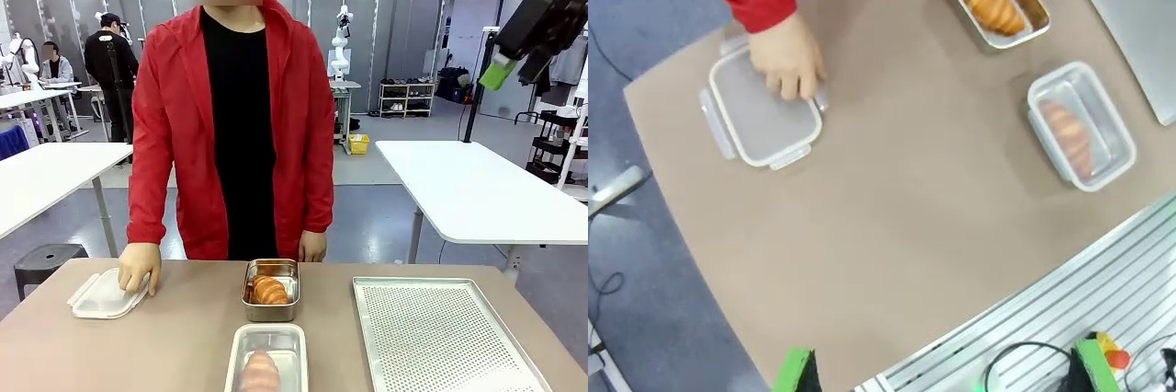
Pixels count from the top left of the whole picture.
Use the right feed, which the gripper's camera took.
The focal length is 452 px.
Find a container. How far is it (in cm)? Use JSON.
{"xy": [1112, 131], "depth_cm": 69.4}
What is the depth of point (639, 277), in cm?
129.5
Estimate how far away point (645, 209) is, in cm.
130.2
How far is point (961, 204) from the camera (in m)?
0.683
